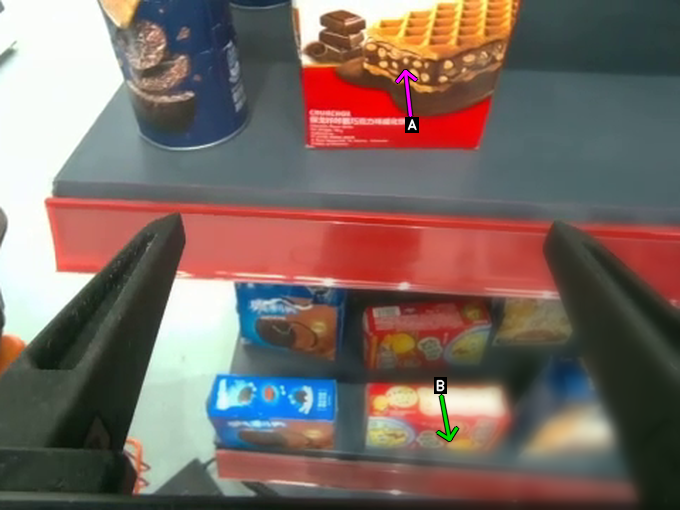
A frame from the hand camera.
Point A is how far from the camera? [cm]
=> 22.4 cm
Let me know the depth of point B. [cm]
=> 51.8 cm
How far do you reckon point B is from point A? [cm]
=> 42.7 cm
